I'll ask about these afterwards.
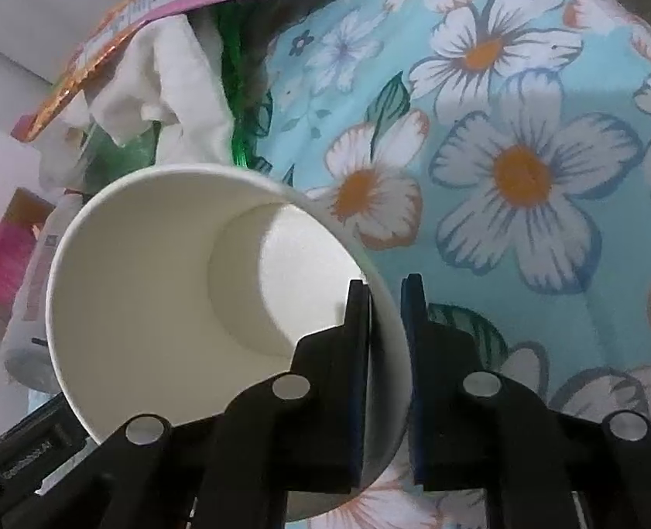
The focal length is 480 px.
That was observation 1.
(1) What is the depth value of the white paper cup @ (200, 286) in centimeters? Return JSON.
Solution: {"result_cm": 15}
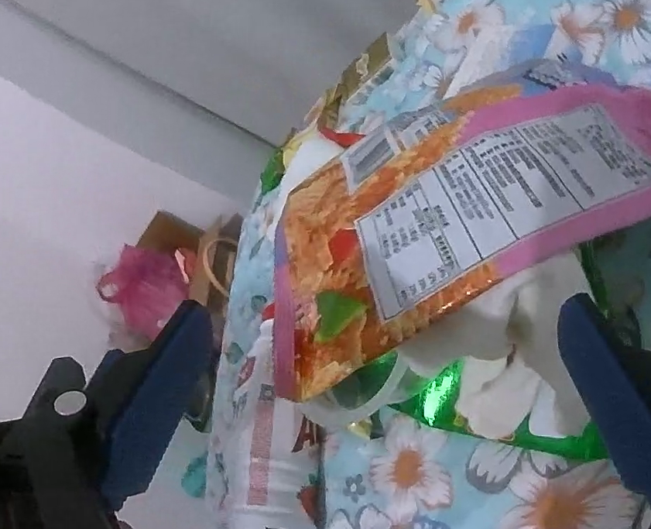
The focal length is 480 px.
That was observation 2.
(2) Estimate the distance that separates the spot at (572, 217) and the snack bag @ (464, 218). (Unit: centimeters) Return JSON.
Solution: {"result_cm": 4}
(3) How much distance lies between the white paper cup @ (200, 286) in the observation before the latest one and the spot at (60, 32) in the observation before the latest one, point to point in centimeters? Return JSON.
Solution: {"result_cm": 127}
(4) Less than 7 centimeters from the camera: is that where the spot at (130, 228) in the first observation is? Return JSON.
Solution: {"result": false}
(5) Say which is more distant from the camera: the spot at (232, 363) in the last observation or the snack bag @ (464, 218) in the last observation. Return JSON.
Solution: {"result": "spot at (232, 363) in the last observation"}
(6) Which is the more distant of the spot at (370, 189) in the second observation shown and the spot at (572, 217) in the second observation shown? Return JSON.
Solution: {"result": "spot at (370, 189) in the second observation shown"}
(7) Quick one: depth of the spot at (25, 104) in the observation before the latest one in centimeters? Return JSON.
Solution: {"result_cm": 110}
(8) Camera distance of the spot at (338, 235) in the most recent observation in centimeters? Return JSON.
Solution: {"result_cm": 20}
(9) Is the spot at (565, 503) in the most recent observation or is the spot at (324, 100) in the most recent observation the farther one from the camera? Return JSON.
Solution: {"result": "spot at (324, 100) in the most recent observation"}
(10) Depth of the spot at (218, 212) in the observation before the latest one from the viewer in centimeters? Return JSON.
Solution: {"result_cm": 14}
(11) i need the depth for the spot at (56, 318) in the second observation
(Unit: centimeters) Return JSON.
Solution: {"result_cm": 140}
